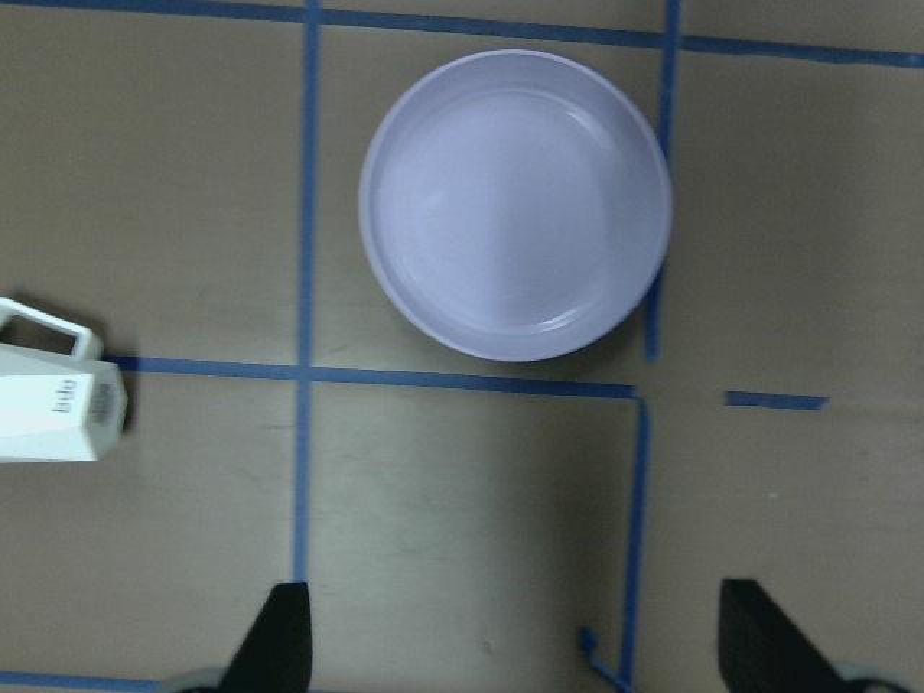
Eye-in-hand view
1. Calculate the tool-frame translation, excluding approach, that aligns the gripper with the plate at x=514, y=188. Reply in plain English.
The alignment correction needed for the plate at x=514, y=188 in the tool frame is 0.020 metres to the right and 0.135 metres up.
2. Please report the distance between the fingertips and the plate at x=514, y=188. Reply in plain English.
The gap from the gripper tips to the plate at x=514, y=188 is around 0.337 metres.
